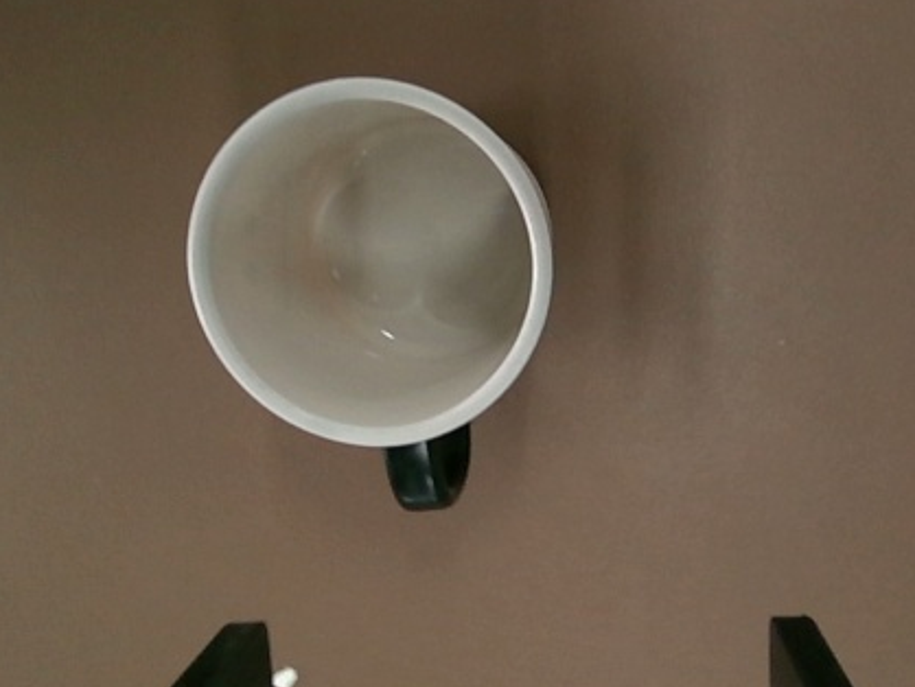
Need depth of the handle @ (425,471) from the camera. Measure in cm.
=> The distance between the lens and the handle @ (425,471) is 25 centimetres.
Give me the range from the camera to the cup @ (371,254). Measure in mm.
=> Along the camera's viewing axis, the cup @ (371,254) is 304 millimetres out.
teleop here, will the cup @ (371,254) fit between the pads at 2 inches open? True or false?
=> False
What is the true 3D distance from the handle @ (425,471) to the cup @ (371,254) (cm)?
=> As the crow flies, the handle @ (425,471) to the cup @ (371,254) is 9 centimetres.
